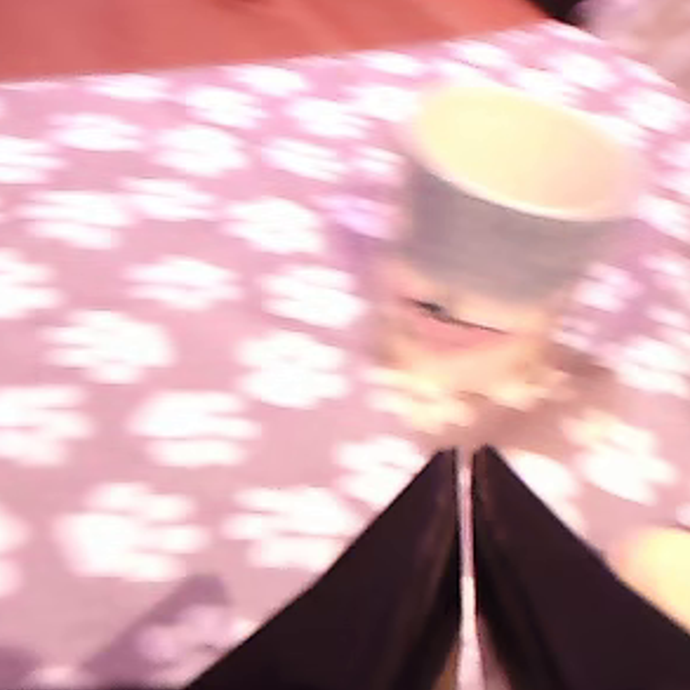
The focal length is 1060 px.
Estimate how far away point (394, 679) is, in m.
0.078
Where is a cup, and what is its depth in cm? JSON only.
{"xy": [549, 213], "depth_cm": 31.6}
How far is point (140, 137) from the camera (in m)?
0.437
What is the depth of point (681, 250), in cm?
45.5
